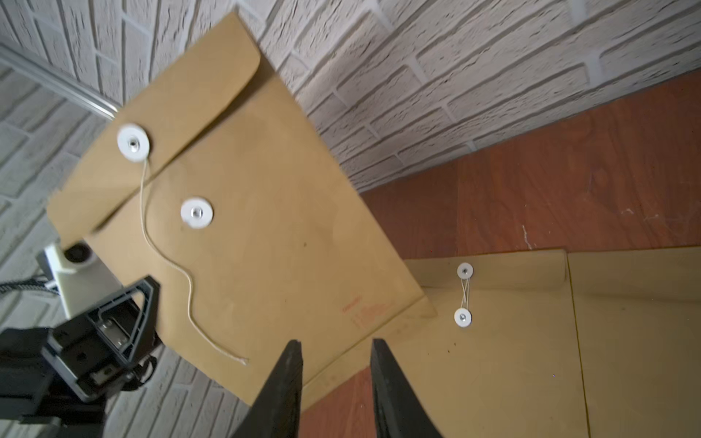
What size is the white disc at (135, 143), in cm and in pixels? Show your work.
Physical size ≈ 2.4 cm
Edges: (117, 143), (149, 143)
Size in the image = 149 - 117 = 32 px
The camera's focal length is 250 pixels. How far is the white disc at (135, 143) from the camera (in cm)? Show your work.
Depth = focal length * physical size / size in the image = 250 * 2.4 / 32 = 18.8 cm
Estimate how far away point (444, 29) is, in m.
0.310
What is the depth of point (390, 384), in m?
0.072
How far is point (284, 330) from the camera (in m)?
0.234
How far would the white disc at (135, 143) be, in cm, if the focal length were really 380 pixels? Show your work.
Depth = focal length * physical size / size in the image = 380 * 2.4 / 32 = 28.5 cm
